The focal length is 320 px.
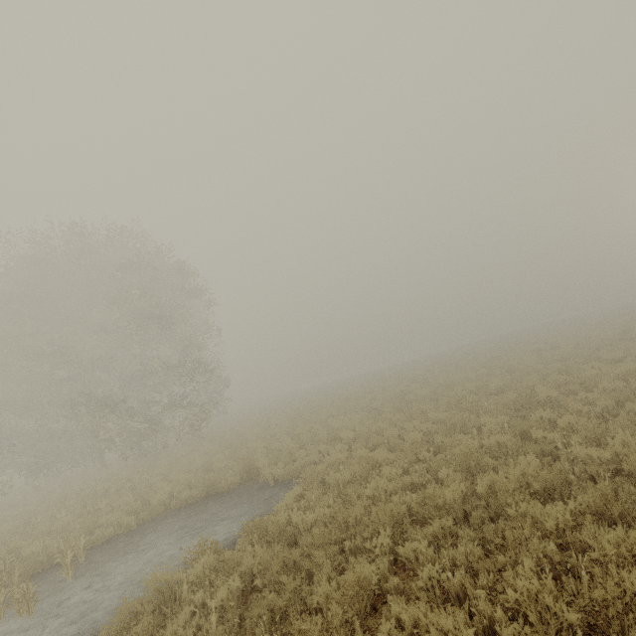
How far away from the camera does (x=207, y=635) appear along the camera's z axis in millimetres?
4535

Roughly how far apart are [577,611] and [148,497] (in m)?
13.3

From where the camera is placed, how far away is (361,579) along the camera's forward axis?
4270 mm

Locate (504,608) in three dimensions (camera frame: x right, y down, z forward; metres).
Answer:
(2.09, 3.26, 3.57)

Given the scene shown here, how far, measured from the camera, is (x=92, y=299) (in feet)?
69.7

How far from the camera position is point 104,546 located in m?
9.46

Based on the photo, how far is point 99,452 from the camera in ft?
72.6

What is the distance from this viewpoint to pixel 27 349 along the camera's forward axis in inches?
728

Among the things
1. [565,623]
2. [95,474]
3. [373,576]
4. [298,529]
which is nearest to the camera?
[565,623]

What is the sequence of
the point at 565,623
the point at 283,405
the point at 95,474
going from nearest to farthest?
the point at 565,623
the point at 95,474
the point at 283,405

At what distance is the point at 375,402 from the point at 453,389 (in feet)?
13.9

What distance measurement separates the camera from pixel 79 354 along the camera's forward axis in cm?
2153

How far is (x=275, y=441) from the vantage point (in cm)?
1517

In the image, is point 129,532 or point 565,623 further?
point 129,532

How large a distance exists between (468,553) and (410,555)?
2.71 ft

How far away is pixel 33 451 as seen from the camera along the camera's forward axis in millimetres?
20391

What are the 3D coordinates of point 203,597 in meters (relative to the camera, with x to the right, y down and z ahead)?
(-1.90, 4.64, 5.28)

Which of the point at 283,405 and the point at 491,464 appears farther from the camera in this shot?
the point at 283,405

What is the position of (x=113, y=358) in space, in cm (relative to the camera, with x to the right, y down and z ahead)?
(-1376, 271, 2142)

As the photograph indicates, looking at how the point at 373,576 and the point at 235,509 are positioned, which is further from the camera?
the point at 235,509
